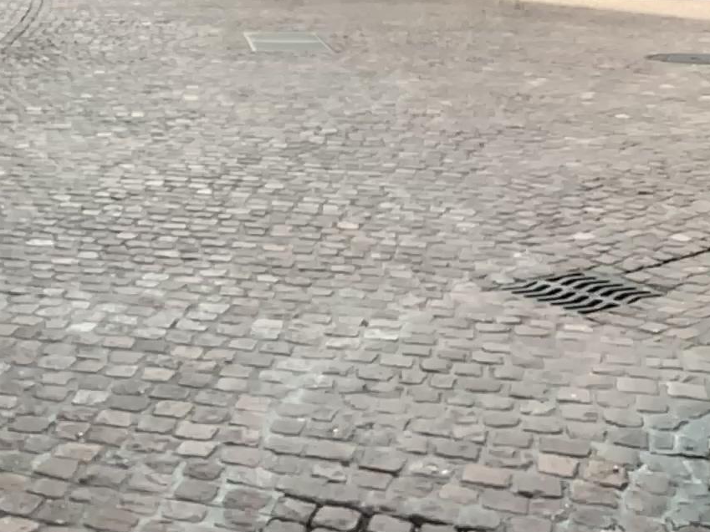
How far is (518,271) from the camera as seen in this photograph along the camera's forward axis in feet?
16.2

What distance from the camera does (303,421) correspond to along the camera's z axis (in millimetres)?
3443

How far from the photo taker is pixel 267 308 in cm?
435

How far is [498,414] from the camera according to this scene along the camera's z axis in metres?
3.58

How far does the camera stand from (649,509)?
10.2ft

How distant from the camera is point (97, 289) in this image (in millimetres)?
4488

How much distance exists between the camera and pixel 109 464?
10.2 ft

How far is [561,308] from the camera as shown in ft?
14.9
